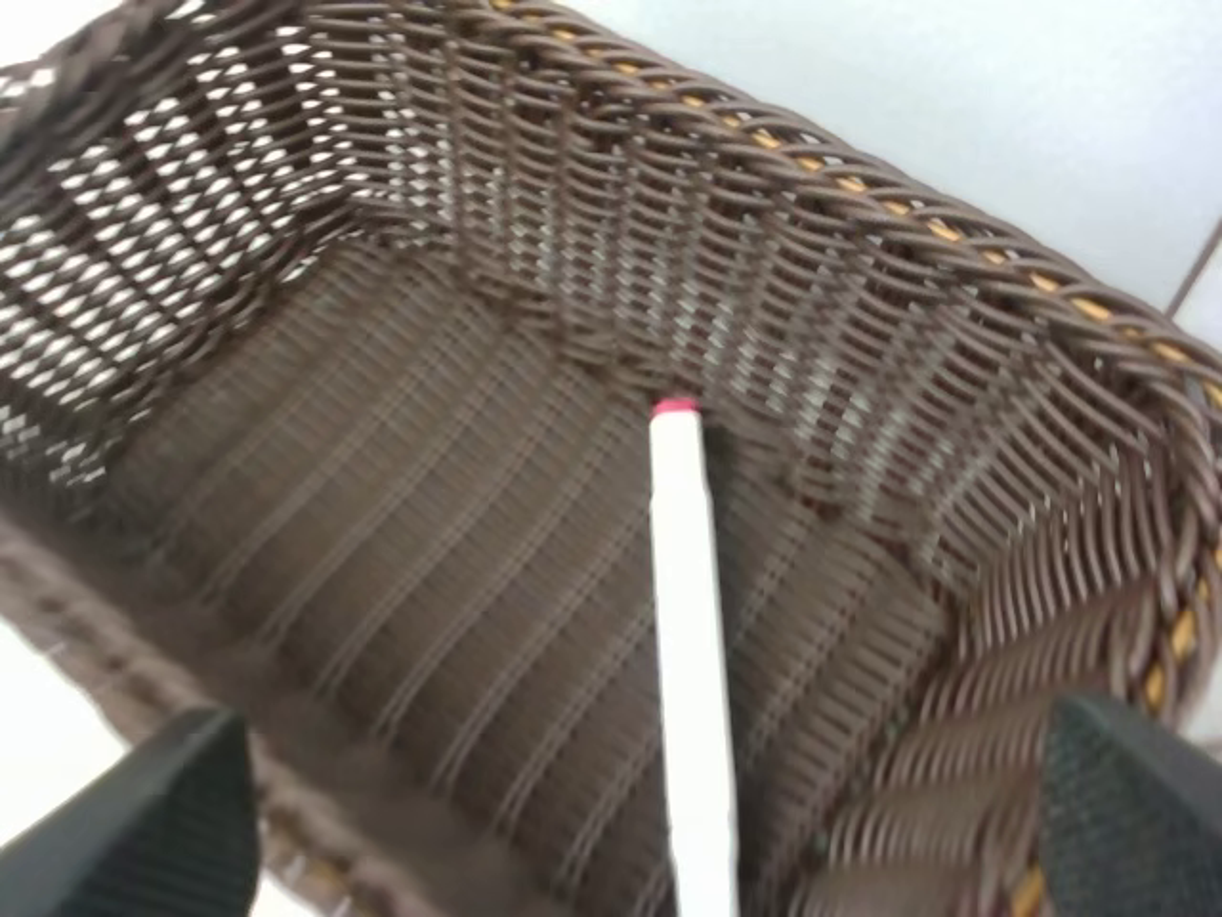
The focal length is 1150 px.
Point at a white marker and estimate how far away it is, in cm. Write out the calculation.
Position in the image: (692, 652)
Edges: (656, 660), (723, 656)
Size in the image = √((723 - 656)² + (660 - 656)²) = 67 px
Physical size ≈ 1.7 cm
Distance = focal length · physical size / size in the image = 1150 · 1.7 / 67 = 29.2 cm
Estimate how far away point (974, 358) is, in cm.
25.4
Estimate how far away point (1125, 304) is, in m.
0.23
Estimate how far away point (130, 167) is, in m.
0.30
